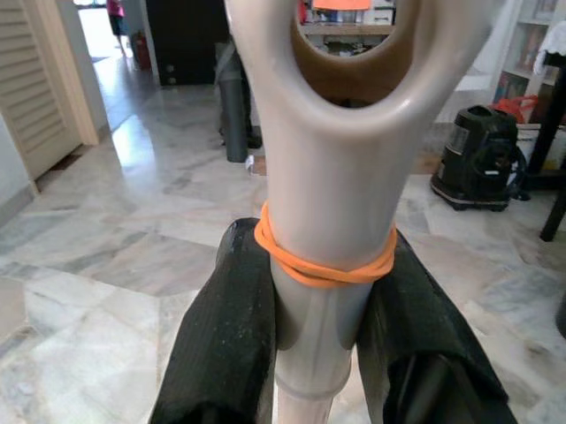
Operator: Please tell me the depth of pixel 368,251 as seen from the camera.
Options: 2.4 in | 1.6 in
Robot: 2.4 in
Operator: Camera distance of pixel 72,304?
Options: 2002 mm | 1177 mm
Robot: 1177 mm
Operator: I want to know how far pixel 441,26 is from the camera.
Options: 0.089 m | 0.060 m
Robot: 0.060 m
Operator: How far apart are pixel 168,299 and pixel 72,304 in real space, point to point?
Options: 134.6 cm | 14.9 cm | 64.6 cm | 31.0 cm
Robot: 31.0 cm
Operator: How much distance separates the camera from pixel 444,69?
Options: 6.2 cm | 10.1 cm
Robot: 6.2 cm
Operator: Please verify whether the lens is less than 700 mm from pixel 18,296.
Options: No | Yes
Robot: No
